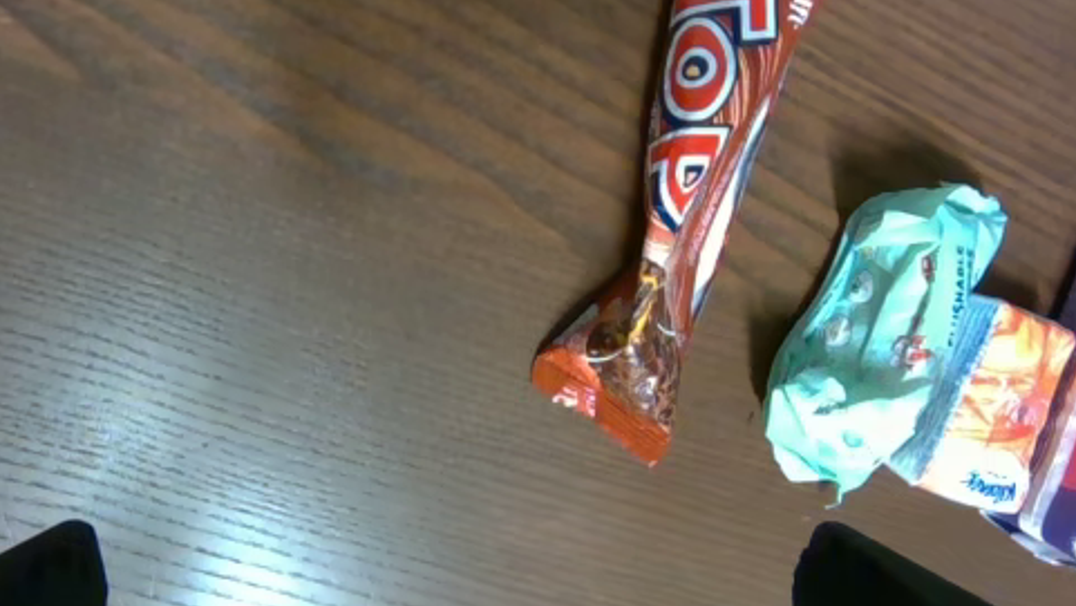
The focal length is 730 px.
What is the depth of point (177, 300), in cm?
23.3
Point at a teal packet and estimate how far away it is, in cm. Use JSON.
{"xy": [862, 356], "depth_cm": 24.2}
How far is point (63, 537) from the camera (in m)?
0.088
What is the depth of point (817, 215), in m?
0.267
